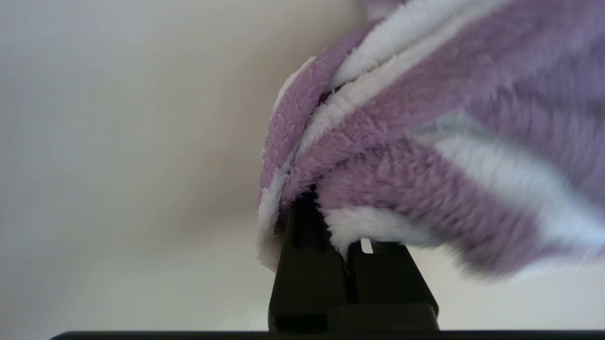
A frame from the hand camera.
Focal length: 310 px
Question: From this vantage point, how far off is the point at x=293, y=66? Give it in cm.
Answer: About 13.9 cm

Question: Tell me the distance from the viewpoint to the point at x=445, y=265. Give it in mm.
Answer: About 171 mm

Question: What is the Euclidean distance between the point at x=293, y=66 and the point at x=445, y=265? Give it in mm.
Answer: About 134 mm

